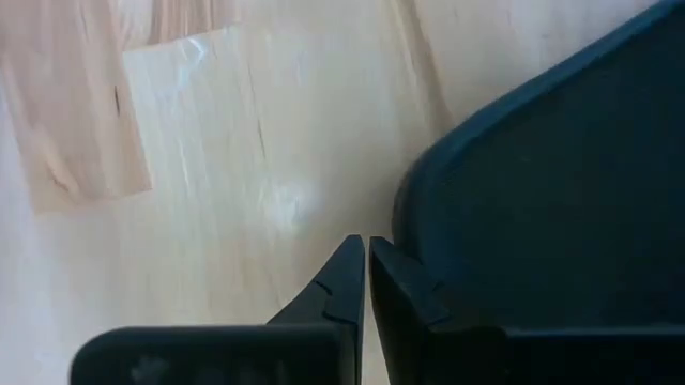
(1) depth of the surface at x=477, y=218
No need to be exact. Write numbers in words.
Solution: One hundred ten millimetres
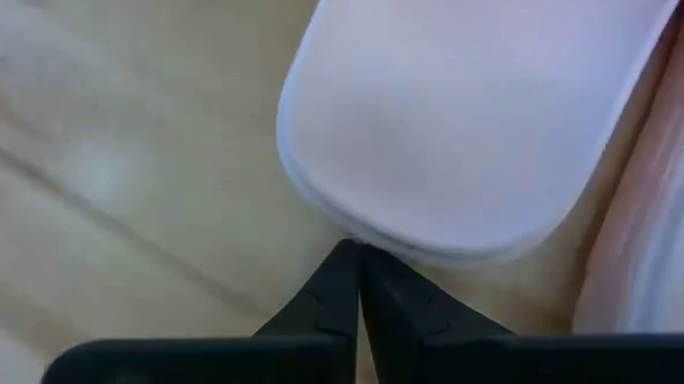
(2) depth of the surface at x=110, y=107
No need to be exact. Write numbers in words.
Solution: One hundred twenty-seven millimetres
